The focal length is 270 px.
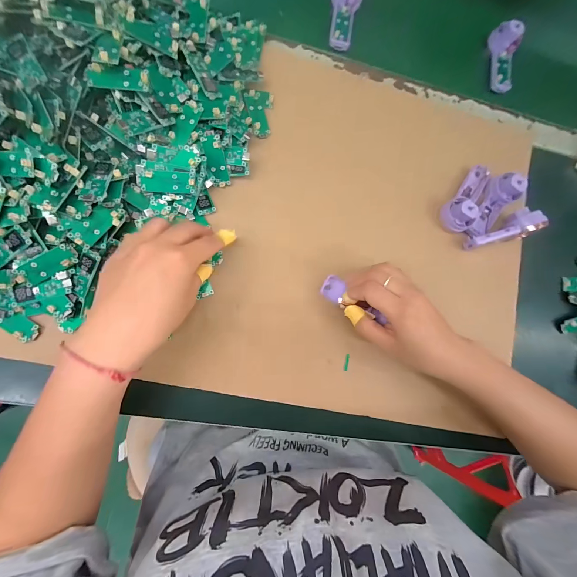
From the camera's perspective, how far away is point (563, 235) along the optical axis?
0.371 metres

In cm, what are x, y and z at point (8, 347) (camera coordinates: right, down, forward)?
(-25.6, 5.4, 24.3)

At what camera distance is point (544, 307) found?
35.5cm

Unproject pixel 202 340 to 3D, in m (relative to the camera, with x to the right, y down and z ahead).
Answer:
(-0.091, 0.054, 0.279)

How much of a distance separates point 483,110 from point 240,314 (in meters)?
0.423

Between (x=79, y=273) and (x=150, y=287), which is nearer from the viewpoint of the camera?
(x=150, y=287)

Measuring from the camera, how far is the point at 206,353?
10.97 inches

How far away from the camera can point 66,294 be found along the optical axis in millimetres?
244

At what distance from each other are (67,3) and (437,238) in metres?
0.420

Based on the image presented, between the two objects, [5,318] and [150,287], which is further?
[5,318]

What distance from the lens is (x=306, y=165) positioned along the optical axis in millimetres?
321

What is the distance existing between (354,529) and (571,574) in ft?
0.538

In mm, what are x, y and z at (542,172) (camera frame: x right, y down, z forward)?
(365, -167, 383)

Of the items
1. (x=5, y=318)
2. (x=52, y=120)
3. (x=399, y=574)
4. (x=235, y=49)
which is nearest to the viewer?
(x=399, y=574)

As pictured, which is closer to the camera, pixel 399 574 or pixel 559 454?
pixel 399 574

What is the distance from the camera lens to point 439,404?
0.305 metres

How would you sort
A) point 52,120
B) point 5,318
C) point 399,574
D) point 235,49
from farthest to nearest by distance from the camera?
point 235,49 > point 5,318 > point 52,120 > point 399,574

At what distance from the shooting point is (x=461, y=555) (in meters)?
0.195

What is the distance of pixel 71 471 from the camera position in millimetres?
192

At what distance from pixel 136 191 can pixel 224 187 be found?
8.6 cm

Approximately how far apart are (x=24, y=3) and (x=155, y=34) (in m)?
0.099

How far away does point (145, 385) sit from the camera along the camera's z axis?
0.837ft

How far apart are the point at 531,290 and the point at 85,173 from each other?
54.6 centimetres
